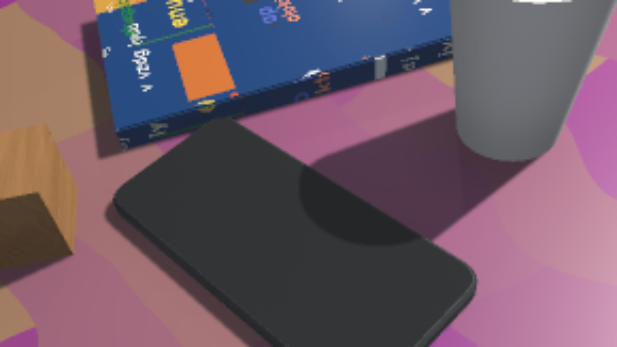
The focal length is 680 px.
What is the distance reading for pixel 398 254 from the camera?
280 mm

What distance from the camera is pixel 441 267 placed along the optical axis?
0.899 ft

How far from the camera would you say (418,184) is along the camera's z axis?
0.316 m

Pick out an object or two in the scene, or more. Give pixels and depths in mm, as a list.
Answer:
- book [269, 32]: 385 mm
- phone [298, 258]: 282 mm
- cup [528, 39]: 264 mm
- block [9, 199]: 271 mm

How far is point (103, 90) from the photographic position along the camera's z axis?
386 millimetres

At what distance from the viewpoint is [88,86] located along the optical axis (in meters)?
0.390

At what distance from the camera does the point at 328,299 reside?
268 mm

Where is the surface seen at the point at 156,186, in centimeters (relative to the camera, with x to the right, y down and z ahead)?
(-7.3, 0.6, 31.8)

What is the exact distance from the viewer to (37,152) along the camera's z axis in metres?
0.289

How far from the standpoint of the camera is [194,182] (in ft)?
1.042
